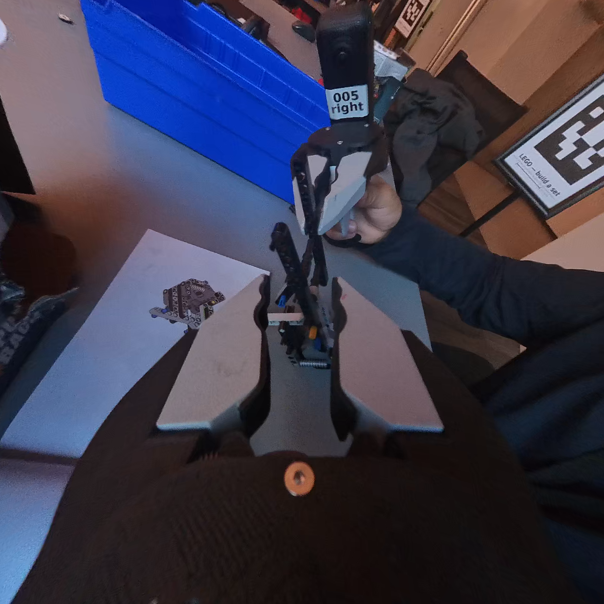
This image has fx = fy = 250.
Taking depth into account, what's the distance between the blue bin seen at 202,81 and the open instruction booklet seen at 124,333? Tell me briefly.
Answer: Around 10.9 in.
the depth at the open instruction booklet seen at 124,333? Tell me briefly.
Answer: About 7.6 in from the camera.
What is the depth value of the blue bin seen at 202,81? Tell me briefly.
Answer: About 10.9 in from the camera.
